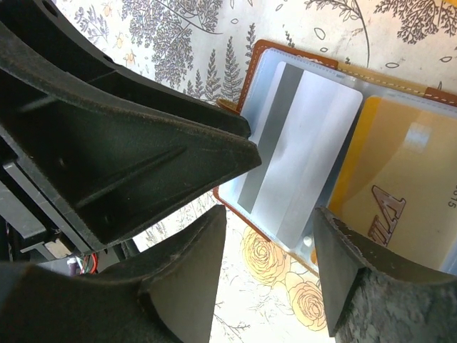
Query: How much space is there between your fingertips and the pale yellow-tan card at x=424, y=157 (centimetres)?
Result: 7.2
